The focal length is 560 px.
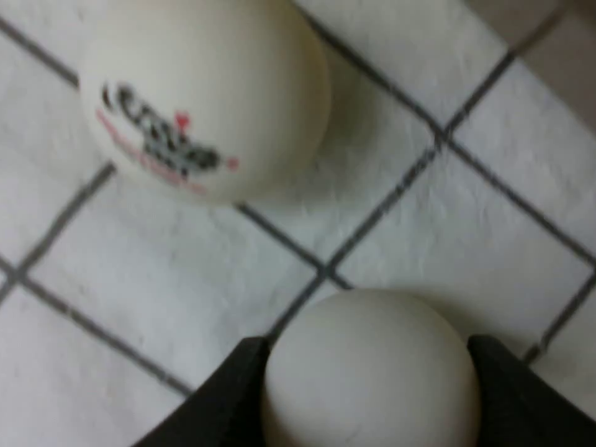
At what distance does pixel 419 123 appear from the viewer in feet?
0.388

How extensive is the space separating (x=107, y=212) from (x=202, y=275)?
0.88 inches

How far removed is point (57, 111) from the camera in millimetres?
115

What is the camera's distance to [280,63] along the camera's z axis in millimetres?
85

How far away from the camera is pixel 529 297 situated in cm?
12.2

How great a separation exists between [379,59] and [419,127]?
16 millimetres

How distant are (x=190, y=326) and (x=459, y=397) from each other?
0.185 feet

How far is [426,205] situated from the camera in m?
0.120

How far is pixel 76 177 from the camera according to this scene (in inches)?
4.57

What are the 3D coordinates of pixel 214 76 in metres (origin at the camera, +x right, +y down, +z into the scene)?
(-0.012, -0.021, 0.081)

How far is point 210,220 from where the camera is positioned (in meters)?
0.118

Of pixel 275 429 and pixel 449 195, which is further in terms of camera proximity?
pixel 449 195

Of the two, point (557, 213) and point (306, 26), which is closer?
point (306, 26)

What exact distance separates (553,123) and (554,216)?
0.020m

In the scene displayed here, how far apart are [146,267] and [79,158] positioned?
0.025 metres

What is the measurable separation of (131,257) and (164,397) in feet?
0.099

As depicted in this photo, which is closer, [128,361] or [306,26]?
[306,26]

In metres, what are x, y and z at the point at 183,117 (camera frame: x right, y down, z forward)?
(-0.016, -0.015, 0.080)

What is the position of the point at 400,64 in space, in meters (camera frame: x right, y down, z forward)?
(0.021, -0.033, 0.117)

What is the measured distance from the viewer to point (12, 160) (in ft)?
0.379

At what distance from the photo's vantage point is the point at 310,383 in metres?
0.096
